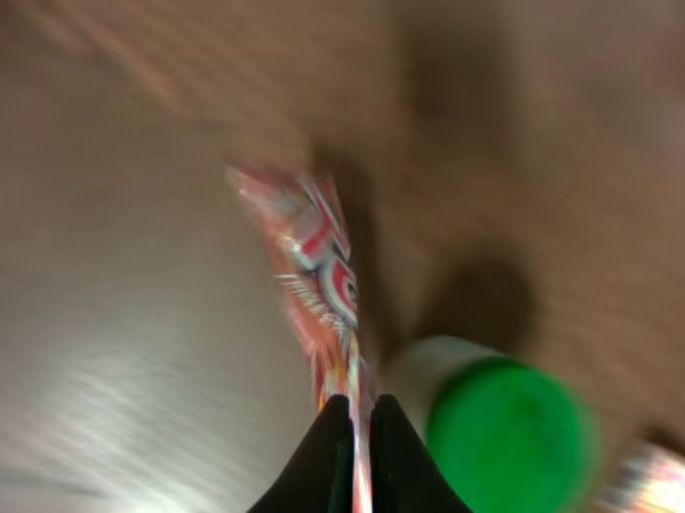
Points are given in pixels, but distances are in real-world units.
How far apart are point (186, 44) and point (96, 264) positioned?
0.120 m

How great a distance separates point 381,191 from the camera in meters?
0.254

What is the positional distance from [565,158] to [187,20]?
0.224m

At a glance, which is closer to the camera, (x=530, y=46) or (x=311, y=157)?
(x=311, y=157)

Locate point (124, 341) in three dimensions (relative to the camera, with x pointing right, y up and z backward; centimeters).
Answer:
(-10.8, -4.2, -23.3)

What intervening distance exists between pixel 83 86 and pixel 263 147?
92mm

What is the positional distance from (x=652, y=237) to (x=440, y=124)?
153 millimetres

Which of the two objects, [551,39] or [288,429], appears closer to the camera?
[288,429]

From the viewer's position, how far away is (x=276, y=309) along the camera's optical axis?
24.5 centimetres

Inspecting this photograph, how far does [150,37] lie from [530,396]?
246mm

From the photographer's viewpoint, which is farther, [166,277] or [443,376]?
[166,277]

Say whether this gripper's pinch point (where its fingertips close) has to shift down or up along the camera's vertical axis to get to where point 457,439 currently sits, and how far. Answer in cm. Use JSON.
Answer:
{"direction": "down", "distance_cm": 3.6}

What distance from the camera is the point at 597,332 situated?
0.274 metres

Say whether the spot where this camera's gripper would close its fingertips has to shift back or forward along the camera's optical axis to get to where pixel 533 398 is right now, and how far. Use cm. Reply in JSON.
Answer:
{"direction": "forward", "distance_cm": 8.5}

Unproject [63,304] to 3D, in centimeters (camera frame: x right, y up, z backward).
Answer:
(-13.6, -2.3, -22.9)

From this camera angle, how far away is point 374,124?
25.4cm

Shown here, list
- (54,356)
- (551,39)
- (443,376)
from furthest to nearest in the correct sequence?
(551,39), (54,356), (443,376)

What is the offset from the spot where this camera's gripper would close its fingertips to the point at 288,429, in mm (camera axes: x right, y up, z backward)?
(-30, -58, -150)

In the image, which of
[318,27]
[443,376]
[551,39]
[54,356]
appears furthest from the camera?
[551,39]

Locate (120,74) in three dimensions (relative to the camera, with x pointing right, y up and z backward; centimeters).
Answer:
(-11.1, 9.1, -23.4)

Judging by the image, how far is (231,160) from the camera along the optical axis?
242 mm

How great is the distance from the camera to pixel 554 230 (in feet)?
0.886

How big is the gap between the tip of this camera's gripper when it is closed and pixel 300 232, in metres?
0.153

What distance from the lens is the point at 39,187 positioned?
0.228 meters

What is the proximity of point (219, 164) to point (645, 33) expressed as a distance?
273mm

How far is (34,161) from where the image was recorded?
0.228 meters

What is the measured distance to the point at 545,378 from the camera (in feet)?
0.600
